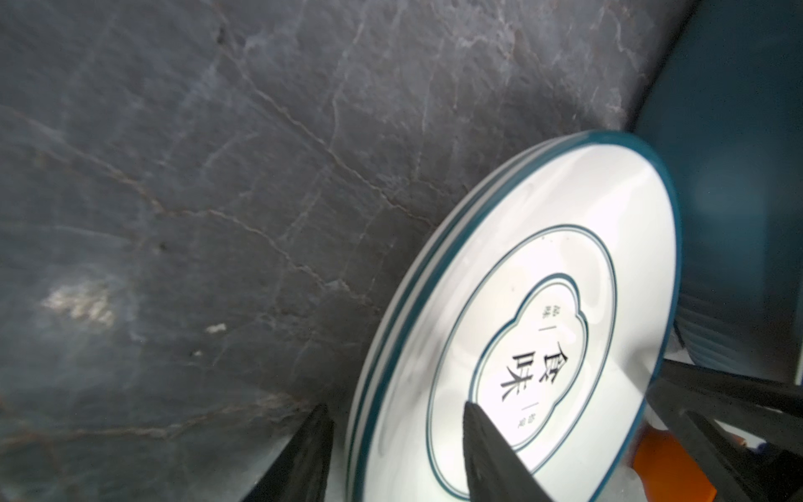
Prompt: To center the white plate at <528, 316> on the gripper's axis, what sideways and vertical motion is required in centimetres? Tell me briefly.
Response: 5.8 cm right and 1.1 cm up should do it.

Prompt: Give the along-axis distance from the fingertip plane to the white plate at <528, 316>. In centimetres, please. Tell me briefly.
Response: It's 3.6 cm.

